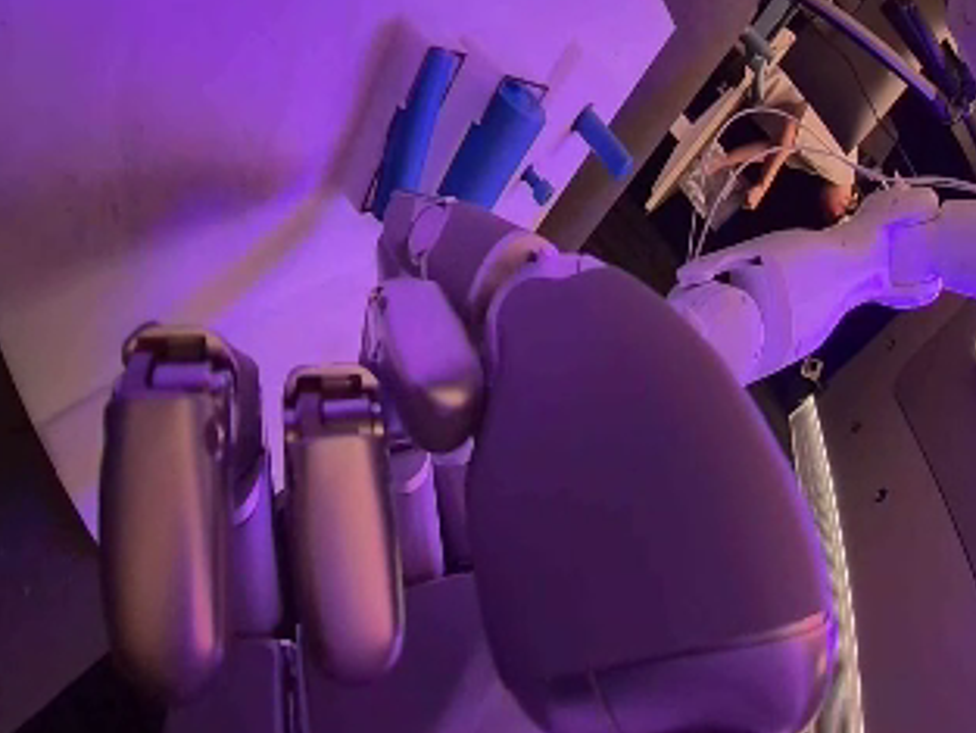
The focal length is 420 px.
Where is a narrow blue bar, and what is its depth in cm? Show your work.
Location: (500, 138)
Edge pixels: (470, 131), (522, 159)
Span in the image = sqrt((522 - 470)^2 + (159 - 131)^2) = 59 px
Physical span: about 2.2 cm
Depth = focal length * physical span / span in the image = 420 * 2.2 / 59 = 15.7 cm
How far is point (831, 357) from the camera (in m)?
2.600
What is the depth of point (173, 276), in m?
0.099
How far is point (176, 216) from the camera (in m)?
0.089
